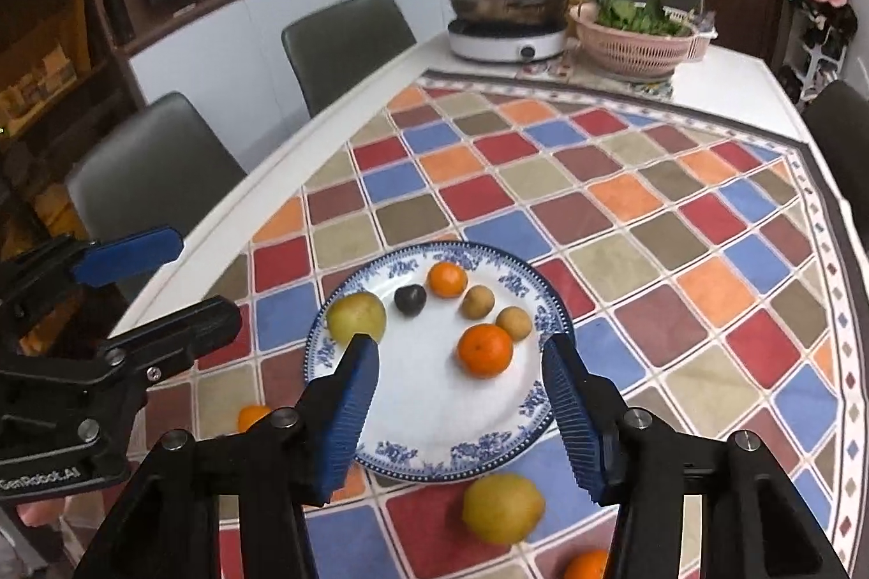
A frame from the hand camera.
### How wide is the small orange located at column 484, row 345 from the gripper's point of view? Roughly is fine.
That'd be about 4 cm.

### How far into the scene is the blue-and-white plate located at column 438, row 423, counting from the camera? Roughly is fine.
Estimated at 26 cm.

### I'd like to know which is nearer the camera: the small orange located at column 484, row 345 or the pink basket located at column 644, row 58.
Going with the small orange.

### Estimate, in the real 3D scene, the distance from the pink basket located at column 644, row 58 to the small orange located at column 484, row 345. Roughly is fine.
approx 55 cm

